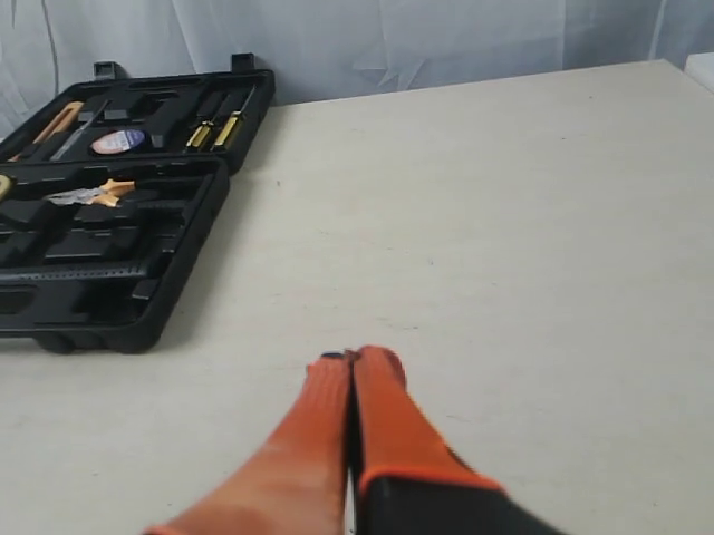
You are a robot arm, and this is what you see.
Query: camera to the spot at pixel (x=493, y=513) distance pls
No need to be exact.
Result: 6 cm
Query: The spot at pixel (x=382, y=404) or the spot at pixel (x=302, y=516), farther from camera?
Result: the spot at pixel (x=382, y=404)
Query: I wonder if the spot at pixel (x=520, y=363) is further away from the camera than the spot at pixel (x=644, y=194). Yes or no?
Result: no
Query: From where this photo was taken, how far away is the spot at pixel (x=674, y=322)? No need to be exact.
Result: 33 cm
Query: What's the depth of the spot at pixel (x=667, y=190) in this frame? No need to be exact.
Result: 43 cm
